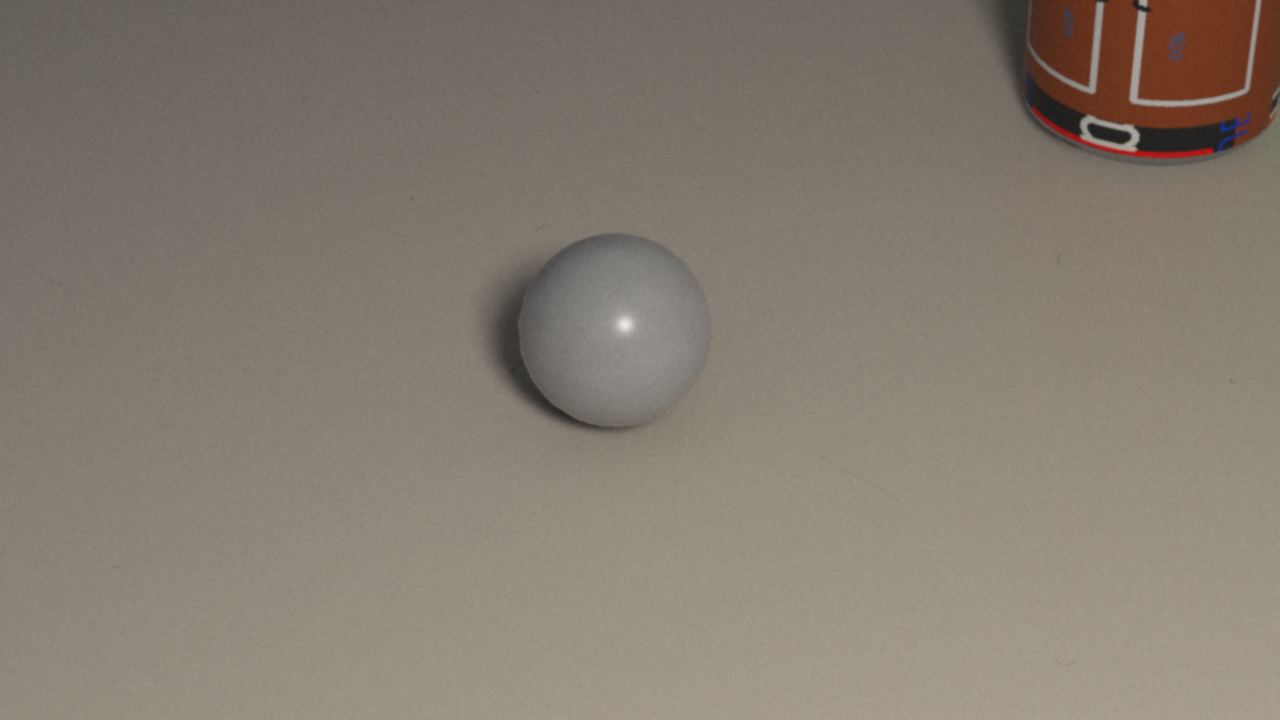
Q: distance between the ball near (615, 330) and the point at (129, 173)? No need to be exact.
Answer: 0.18 metres
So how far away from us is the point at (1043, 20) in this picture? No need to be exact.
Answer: 0.66 metres
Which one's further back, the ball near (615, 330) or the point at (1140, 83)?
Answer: the point at (1140, 83)
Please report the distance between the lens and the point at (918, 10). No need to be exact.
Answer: 0.74 metres
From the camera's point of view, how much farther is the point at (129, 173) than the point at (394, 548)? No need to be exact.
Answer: 0.12 metres
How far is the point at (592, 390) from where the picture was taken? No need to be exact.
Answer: 0.56 metres
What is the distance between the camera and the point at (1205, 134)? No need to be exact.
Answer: 0.66 metres
